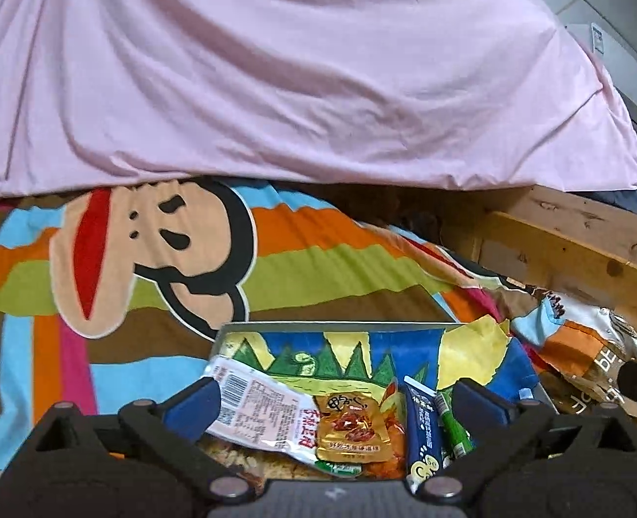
What's the depth of the spot at pixel [610, 295] in this frame, in cm? Use a full sentence. The spot at pixel [610, 295] appears at a camera distance of 40.0 centimetres.
Estimate depth: the spot at pixel [64, 63]. (Unit: cm) Use a full sentence. The z-distance from the camera to the spot at pixel [64, 63] is 52.2 centimetres.
What is the direct line distance between the spot at pixel [169, 501] and the spot at pixel [595, 171], in cm? Use a full sentence. The segment joining the spot at pixel [169, 501] and the spot at pixel [595, 171] has a length of 79.8 centimetres.
i need the depth for the spot at pixel [169, 501]
(Unit: cm) Use a full sentence. The camera sees the spot at pixel [169, 501] at a depth of 4.9 centimetres.
